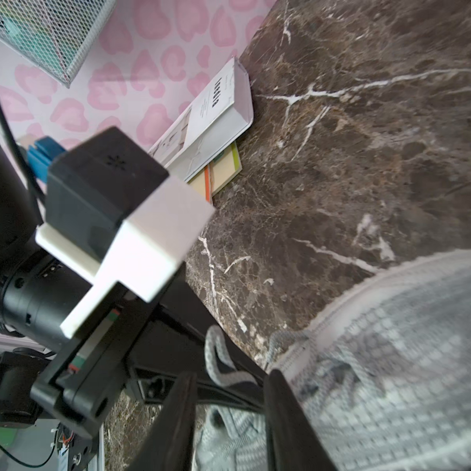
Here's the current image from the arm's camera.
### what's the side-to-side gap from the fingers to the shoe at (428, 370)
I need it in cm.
right 10 centimeters

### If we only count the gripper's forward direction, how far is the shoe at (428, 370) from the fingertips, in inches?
1 inch

